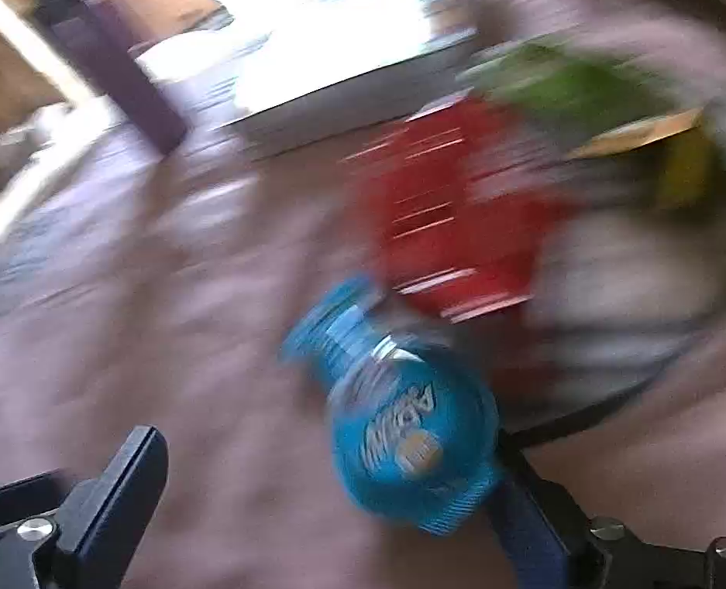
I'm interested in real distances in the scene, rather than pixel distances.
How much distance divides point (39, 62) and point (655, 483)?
8.690 feet

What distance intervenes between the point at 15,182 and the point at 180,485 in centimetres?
220.6

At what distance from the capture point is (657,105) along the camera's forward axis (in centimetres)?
12.1

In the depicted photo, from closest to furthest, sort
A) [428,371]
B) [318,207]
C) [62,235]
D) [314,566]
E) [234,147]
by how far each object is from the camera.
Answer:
[428,371] → [314,566] → [318,207] → [234,147] → [62,235]

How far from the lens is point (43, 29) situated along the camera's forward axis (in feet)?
0.976

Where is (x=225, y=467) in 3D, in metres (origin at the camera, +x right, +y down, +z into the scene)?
(-0.050, 0.064, 0.161)

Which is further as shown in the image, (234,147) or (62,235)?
(62,235)

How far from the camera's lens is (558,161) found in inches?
6.72

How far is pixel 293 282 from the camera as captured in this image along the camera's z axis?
20.4cm

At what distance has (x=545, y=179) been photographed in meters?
0.169

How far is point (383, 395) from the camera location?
0.098 metres

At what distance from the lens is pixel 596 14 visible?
224 mm

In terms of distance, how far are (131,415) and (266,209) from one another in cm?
12.8

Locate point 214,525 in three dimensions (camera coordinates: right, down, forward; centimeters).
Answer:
(-5.1, 8.1, 14.7)

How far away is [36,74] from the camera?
1.781 m

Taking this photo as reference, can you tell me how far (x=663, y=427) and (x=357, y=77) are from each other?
217 millimetres

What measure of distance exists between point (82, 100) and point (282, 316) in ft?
8.138

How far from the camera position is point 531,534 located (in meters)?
0.082

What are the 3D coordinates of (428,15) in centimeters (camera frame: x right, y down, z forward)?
(4.3, -16.8, 25.1)

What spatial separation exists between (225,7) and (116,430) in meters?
3.635

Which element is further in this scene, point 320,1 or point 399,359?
point 320,1

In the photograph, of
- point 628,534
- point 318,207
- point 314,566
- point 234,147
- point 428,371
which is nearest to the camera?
point 628,534

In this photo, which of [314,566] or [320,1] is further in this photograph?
[320,1]
